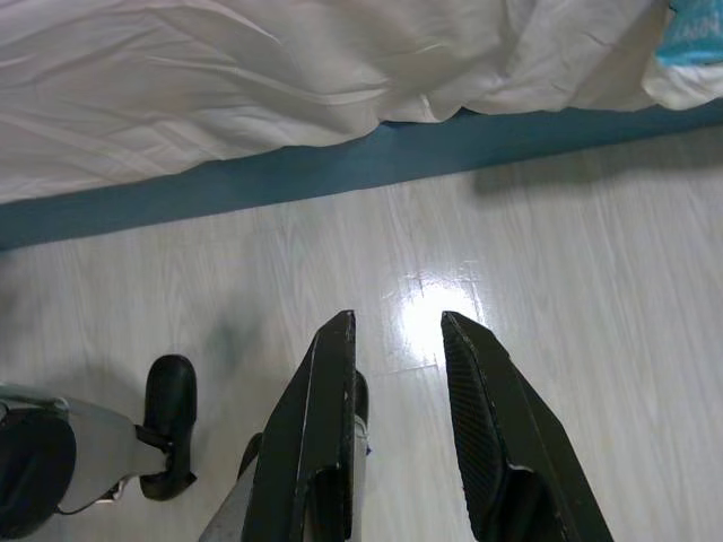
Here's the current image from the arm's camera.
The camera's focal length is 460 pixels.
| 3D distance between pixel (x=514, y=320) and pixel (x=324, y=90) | 42.7 cm |
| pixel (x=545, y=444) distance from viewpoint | 7.1 cm |
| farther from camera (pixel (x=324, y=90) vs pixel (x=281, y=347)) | pixel (x=281, y=347) |
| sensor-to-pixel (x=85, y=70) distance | 32.1 cm |
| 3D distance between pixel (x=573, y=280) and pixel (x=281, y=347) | 43.4 cm |
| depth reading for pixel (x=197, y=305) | 65.7 cm |
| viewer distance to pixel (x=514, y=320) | 64.6 cm |
